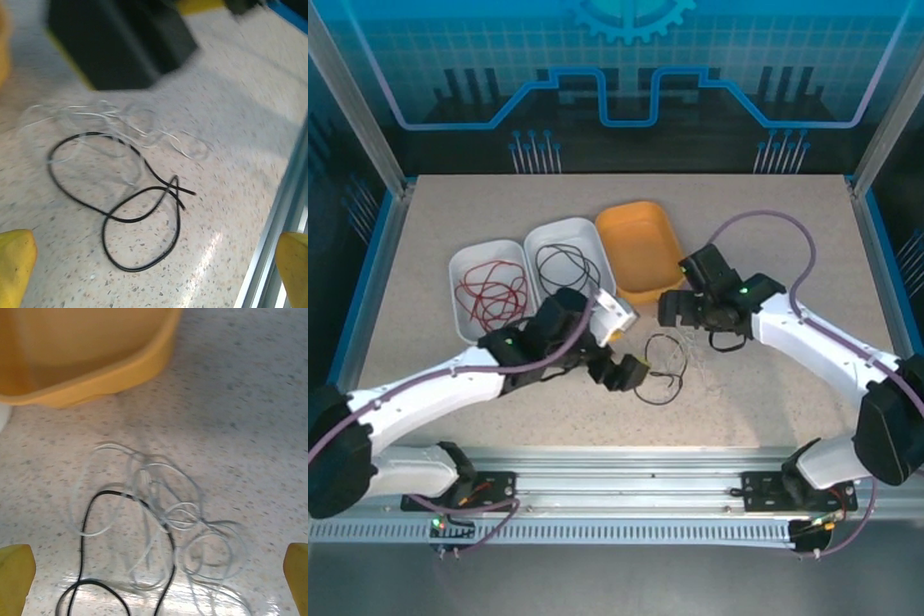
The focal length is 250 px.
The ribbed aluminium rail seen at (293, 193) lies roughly 28.6 centimetres from the fingertips.
